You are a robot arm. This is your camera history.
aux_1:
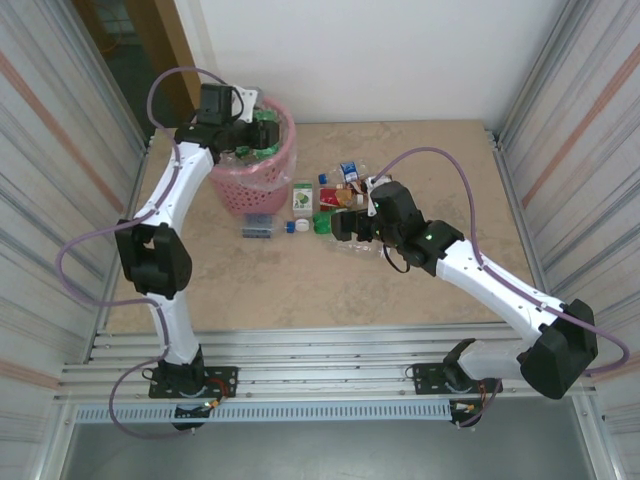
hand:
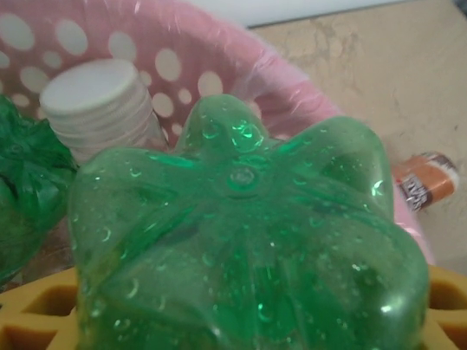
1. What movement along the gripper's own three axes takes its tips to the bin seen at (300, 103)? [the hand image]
2.0 cm right, then 2.8 cm up, then 5.1 cm forward
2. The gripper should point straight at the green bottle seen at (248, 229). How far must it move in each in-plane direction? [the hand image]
0.0 cm right, then 3.1 cm up
